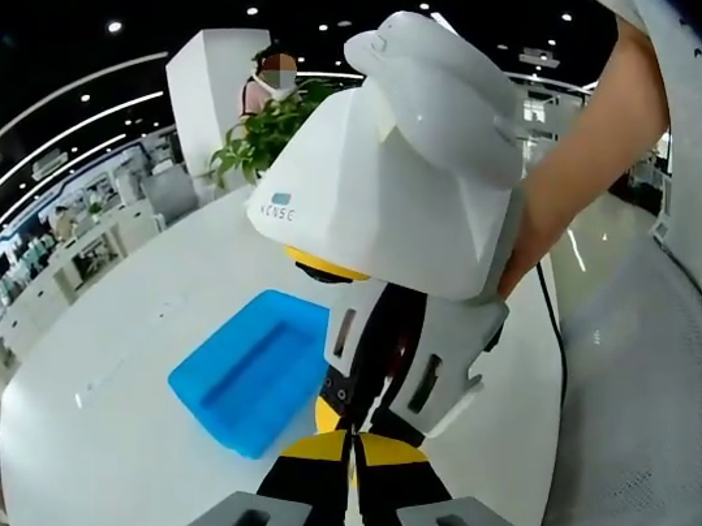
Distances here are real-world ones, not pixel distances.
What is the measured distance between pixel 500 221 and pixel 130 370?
0.485 meters

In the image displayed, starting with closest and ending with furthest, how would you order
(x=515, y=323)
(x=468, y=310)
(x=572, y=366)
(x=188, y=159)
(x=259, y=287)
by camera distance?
(x=468, y=310)
(x=572, y=366)
(x=515, y=323)
(x=259, y=287)
(x=188, y=159)

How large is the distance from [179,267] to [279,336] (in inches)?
15.99

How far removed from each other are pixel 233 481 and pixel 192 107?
11.523ft

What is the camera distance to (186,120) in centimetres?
258.2

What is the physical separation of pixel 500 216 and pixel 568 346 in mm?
309

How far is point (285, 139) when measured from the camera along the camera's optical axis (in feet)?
1.807

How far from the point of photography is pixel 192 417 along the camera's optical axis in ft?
0.780

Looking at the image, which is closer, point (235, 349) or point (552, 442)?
point (552, 442)

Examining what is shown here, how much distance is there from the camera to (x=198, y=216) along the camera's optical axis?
88.4 centimetres

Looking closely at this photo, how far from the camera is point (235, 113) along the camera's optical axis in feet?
8.338

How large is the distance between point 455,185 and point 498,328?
0.057 metres

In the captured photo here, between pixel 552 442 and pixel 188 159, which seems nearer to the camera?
pixel 552 442

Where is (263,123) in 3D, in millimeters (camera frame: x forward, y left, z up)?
(570, 203, 336)

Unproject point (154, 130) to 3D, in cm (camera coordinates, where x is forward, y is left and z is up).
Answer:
(353.9, 342.1, 246.7)

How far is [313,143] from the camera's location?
0.210 ft

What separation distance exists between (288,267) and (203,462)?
343mm

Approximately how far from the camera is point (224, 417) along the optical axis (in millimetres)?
235

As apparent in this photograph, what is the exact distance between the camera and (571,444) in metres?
0.155

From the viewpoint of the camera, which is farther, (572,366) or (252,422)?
(572,366)

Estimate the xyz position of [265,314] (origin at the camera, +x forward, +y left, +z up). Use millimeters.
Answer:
(329, 108, -63)

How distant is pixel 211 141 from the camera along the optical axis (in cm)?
258.1

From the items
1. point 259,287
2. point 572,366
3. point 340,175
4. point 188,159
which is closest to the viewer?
point 340,175
